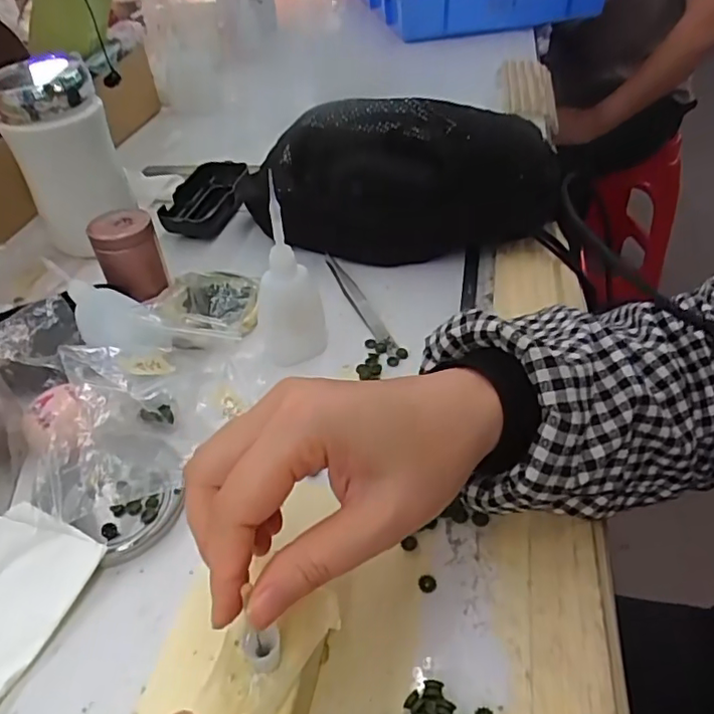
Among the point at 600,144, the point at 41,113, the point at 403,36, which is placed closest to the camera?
the point at 41,113

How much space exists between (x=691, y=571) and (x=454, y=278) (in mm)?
400

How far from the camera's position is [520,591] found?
0.273 m

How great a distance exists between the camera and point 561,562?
28.3 centimetres

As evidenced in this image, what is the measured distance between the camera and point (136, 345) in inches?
14.65

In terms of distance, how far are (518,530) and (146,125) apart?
0.733 m

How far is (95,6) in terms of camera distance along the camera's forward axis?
0.641 metres

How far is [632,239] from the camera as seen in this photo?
5.565 feet

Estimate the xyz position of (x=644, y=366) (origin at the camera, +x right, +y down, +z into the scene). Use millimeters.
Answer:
(147, 5, 297)

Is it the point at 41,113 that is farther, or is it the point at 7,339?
the point at 41,113

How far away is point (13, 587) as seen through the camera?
0.272 m

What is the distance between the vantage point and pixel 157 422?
1.150 ft

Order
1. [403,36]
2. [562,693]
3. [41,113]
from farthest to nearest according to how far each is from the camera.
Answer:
[403,36]
[41,113]
[562,693]

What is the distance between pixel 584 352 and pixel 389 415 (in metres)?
0.103

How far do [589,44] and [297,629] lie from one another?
45.01 inches

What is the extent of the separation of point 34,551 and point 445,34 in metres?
0.962

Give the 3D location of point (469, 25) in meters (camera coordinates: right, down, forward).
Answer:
(0.182, -0.538, 0.943)

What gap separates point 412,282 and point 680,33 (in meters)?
0.823

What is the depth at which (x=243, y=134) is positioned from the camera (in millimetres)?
817

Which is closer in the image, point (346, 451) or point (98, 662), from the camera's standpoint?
point (346, 451)

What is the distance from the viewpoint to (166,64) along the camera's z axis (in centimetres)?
72.4

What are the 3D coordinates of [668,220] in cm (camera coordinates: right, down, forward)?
(81.5, -35.7, 152.0)

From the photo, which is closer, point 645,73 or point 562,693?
point 562,693
